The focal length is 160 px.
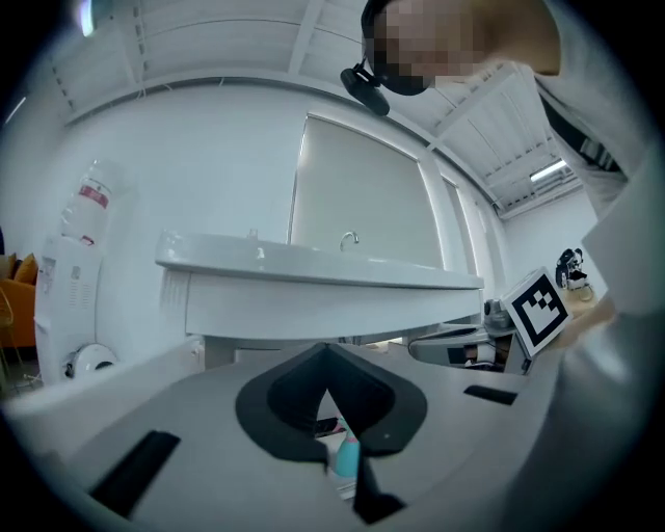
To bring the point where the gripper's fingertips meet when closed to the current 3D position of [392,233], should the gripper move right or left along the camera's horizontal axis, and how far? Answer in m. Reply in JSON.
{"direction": "right", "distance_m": 0.474}

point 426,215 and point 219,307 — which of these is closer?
point 219,307

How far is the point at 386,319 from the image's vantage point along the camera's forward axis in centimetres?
30.5

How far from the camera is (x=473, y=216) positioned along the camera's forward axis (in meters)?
1.805

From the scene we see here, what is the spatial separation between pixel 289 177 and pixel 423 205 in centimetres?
131.7

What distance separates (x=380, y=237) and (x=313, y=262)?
3.277ft

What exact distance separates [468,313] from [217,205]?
114.9 cm

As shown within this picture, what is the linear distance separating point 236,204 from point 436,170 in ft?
6.969

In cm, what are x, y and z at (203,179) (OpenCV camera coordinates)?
(-66.8, -45.8, 61.8)

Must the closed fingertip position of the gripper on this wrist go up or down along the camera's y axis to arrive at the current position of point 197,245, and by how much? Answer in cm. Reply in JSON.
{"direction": "up", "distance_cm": 8.1}

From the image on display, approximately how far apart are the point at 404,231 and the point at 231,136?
143.2cm

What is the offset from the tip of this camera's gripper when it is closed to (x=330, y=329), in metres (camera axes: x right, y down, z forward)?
(-0.008, 0.058, 0.153)

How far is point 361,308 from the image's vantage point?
289mm

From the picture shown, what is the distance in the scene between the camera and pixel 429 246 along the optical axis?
4.315 feet

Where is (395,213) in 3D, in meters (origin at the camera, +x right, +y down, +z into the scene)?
(0.539, -0.446, 1.220)

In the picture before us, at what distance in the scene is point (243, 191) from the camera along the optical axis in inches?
27.06

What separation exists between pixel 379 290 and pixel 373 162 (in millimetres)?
1401

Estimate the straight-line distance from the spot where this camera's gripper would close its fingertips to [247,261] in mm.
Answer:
160

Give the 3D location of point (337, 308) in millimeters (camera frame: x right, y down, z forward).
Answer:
(11, 74, 272)

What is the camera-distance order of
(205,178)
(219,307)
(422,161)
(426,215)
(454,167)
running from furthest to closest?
(454,167) → (422,161) → (426,215) → (205,178) → (219,307)

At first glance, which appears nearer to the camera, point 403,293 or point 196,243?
point 196,243

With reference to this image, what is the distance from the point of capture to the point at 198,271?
193mm

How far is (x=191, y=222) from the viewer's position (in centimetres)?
57.9

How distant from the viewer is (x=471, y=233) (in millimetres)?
1803

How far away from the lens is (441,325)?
35.5 cm

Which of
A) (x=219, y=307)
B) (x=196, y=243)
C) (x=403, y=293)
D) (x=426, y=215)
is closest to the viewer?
(x=196, y=243)
